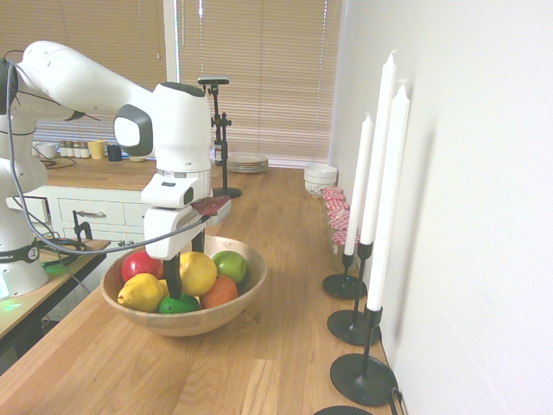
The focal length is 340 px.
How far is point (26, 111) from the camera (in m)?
0.726
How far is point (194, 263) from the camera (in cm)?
65.3
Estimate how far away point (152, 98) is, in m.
0.514
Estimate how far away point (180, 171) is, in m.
0.523
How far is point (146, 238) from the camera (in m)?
0.493
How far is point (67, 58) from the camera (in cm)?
62.8
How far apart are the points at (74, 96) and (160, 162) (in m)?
0.270
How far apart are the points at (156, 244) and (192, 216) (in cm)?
9.3
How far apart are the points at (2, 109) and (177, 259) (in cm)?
51.4
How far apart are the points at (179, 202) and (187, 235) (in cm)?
8.9
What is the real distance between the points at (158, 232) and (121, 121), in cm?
19.5
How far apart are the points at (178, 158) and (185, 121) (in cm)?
5.7
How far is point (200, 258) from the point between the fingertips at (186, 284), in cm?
5.3
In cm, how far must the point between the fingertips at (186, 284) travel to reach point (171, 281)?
6.3
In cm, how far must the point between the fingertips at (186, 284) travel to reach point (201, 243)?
8.0
